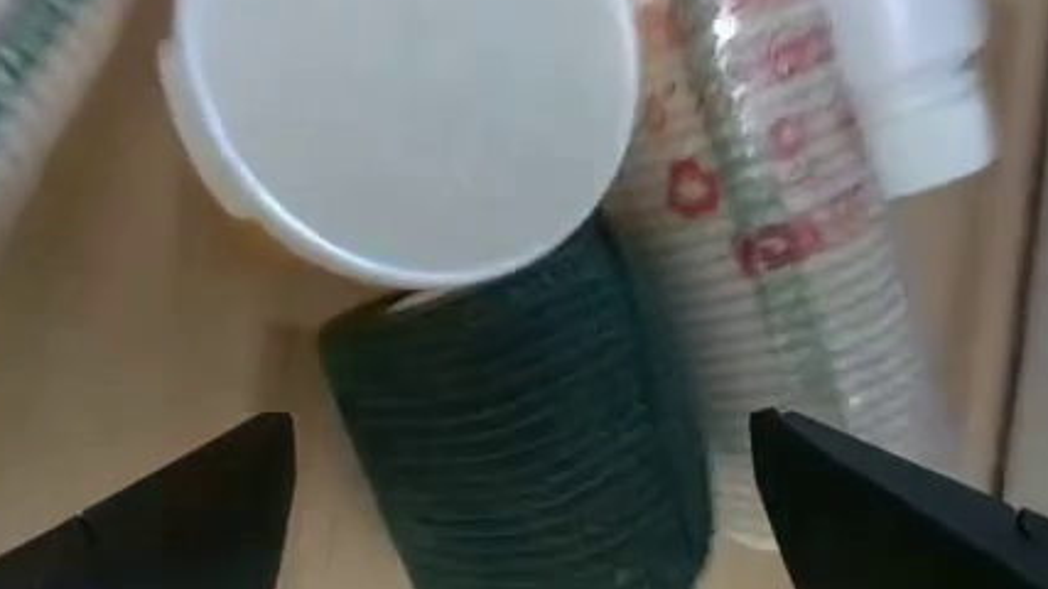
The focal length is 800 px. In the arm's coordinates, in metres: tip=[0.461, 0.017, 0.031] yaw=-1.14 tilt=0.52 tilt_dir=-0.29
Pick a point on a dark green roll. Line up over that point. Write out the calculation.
Dark green roll: pixel (526, 494)
Where the gripper would land: (550, 455)
Error right in the image ~ -0.007 m
Error up in the image ~ -0.005 m
Image right, in the arm's axes = (cos(yaw), sin(yaw)) = (cos(-1.14), sin(-1.14)) = (0.418, -0.909)
Image up, in the arm's axes = (-sin(yaw), cos(yaw)) = (0.909, 0.418)
Move = error right * image right + error up * image up = -0.007 * (0.418, -0.909) + (-0.005) * (0.909, 0.418) = (-0.007, 0.004) m
Target = tip + move = (0.461, 0.017) + (-0.007, 0.004) = (0.454, 0.021) m
Length of the move = sqrt((-0.007)**2 + 0.004**2) = 0.008 m
Lined up before moving (within 0.02 m)? 0.008 < 0.02, so yes
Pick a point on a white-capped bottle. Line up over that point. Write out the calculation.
White-capped bottle: pixel (403, 82)
Where the gripper would land: (550, 455)
Error right in the image ~ -0.029 m
Error up in the image ~ 0.039 m
Image right, in the arm's axes = (cos(yaw), sin(yaw)) = (cos(-1.14), sin(-1.14)) = (0.418, -0.909)
Image up, in the arm's axes = (-sin(yaw), cos(yaw)) = (0.909, 0.418)
Move = error right * image right + error up * image up = -0.029 * (0.418, -0.909) + 0.039 * (0.909, 0.418) = (0.023, 0.043) m
Target = tip + move = (0.461, 0.017) + (0.023, 0.043) = (0.484, 0.060) m
Length of the move = sqrt(0.023**2 + 0.043**2) = 0.049 m
Lined up before moving (within 0.02 m)? 0.049 >= 0.02, so no
